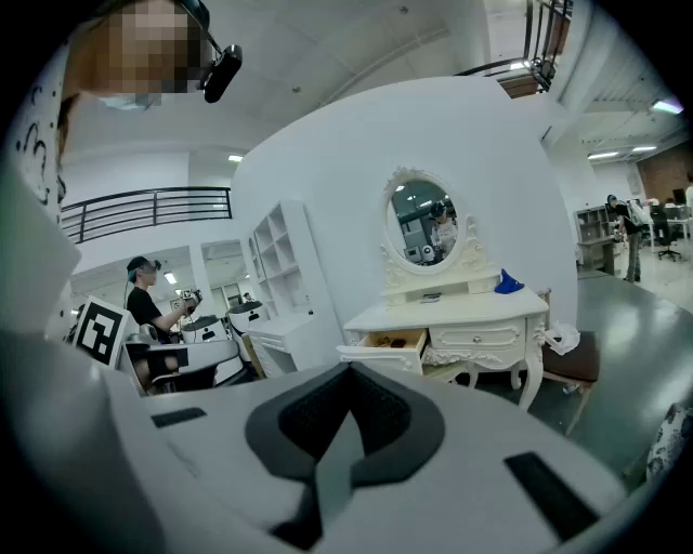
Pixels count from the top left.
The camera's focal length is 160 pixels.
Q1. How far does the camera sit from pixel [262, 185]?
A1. 6.4 ft

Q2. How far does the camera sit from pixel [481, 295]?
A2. 2.3 ft

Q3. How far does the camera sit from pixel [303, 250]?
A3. 4.8 ft

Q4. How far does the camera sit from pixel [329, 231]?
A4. 4.7 ft

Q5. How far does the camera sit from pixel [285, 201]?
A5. 4.6 ft

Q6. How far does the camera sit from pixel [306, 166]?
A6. 4.6 ft

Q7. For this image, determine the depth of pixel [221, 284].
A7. 13.0 ft

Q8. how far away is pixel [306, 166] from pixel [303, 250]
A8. 2.8 ft

